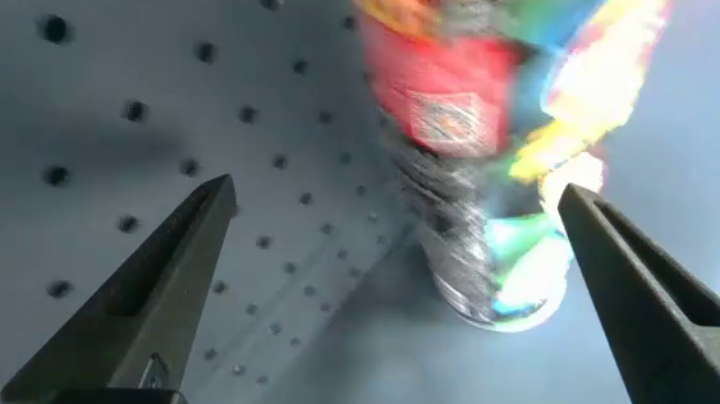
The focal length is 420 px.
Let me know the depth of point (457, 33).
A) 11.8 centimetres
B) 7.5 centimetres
B)
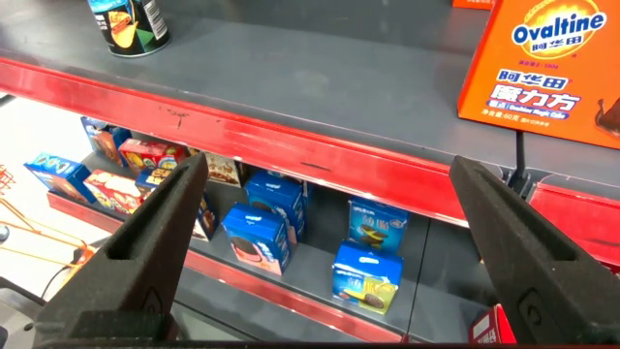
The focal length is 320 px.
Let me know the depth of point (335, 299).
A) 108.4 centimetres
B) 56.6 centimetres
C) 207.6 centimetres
B)
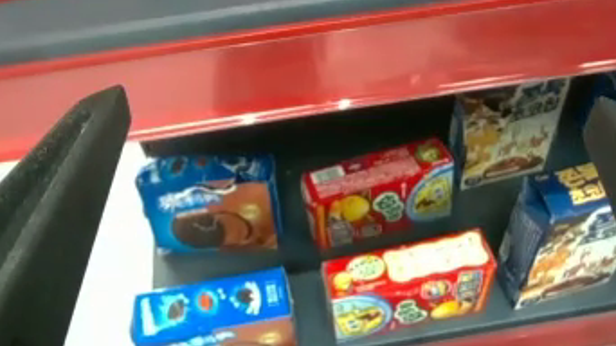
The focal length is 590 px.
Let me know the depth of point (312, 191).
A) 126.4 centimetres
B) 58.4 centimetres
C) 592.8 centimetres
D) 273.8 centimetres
B)
